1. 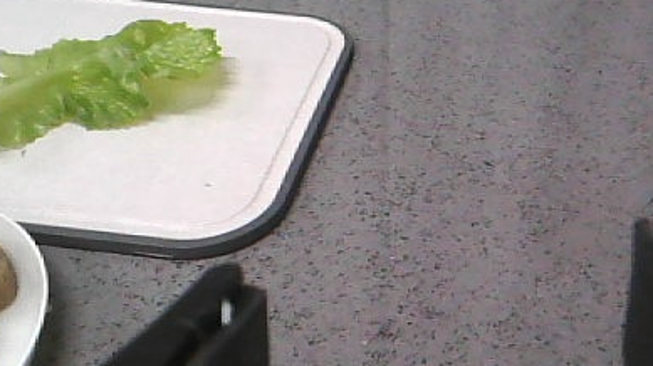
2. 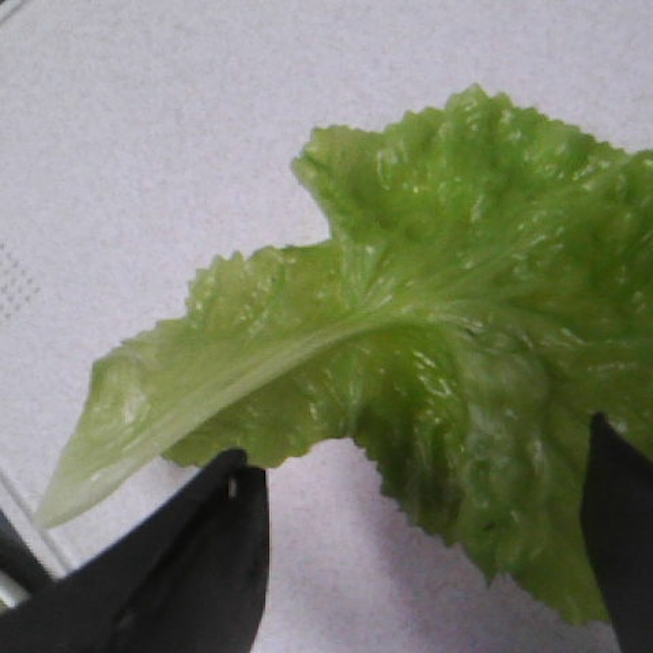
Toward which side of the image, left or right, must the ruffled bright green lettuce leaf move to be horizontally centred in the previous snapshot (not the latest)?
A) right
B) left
A
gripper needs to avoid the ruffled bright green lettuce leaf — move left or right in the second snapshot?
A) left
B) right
A
